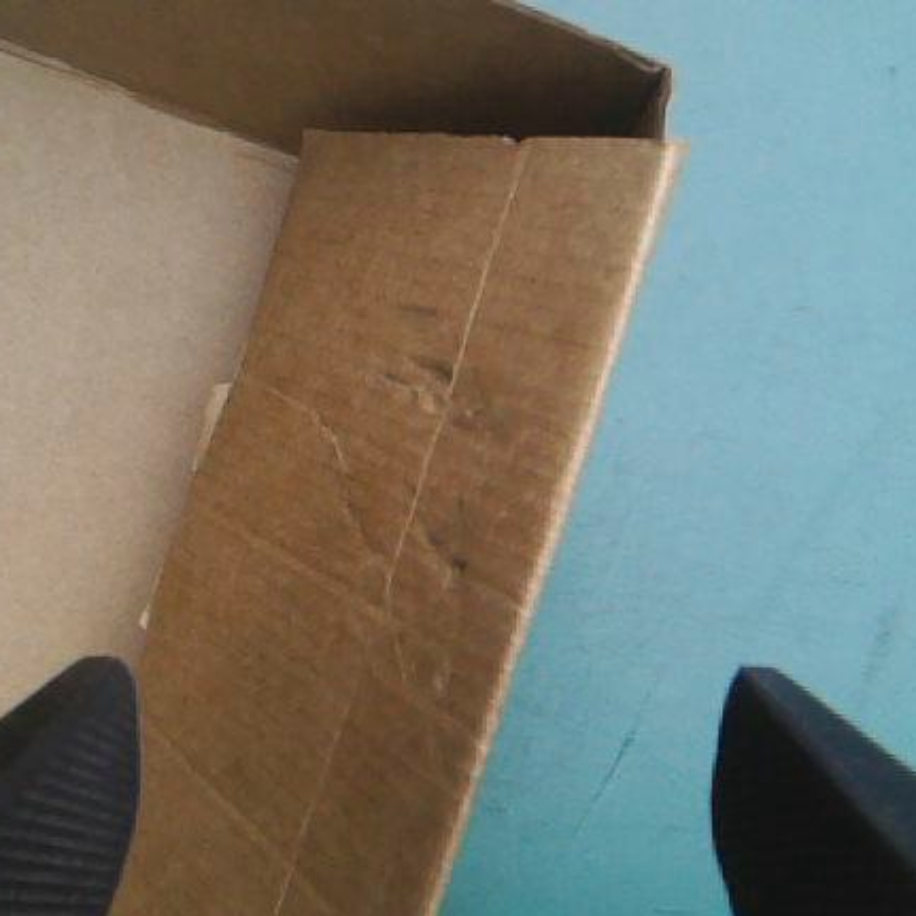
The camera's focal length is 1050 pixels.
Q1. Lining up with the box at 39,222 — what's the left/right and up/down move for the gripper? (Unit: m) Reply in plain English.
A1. About 0.097 meters to the left and 0.036 meters up.

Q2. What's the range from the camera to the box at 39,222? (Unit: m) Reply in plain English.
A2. Estimated at 0.265 meters.

